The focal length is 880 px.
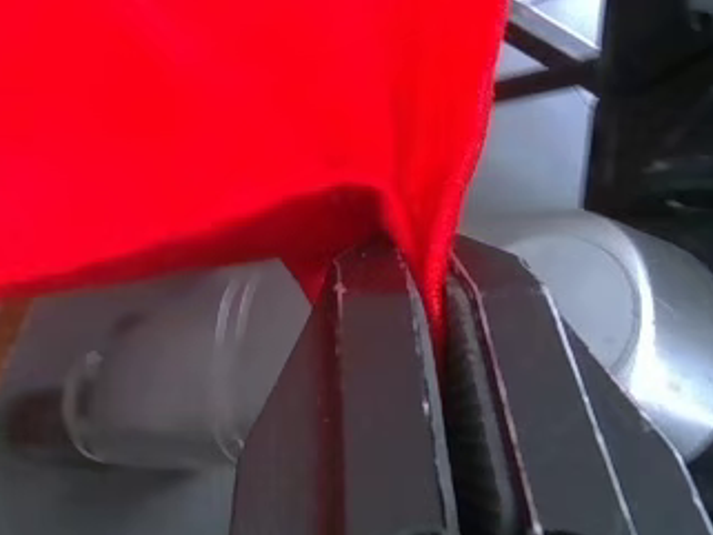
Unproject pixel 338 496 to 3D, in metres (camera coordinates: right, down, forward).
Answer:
(-0.001, 0.015, 0.061)

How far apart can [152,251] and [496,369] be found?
51 mm

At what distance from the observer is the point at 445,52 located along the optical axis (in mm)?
94

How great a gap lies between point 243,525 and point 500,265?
34mm

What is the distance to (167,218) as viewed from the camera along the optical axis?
10.5 centimetres

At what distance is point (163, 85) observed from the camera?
11.8cm

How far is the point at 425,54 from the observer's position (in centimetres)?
9.5

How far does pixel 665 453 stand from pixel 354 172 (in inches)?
1.59

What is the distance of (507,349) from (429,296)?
1.1 cm

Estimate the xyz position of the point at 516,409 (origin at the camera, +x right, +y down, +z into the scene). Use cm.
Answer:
(1.2, 1.0, 6.6)

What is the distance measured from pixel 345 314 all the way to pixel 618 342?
163mm

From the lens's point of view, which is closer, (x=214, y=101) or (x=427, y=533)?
(x=427, y=533)

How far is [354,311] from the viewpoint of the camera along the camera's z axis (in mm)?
72

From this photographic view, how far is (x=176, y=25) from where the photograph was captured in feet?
0.405

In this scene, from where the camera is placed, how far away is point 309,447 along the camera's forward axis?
65mm

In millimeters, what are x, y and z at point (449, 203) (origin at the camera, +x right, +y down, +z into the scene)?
(9, -6, 84)

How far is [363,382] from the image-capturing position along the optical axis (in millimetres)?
66

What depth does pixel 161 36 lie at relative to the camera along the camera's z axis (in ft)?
0.402
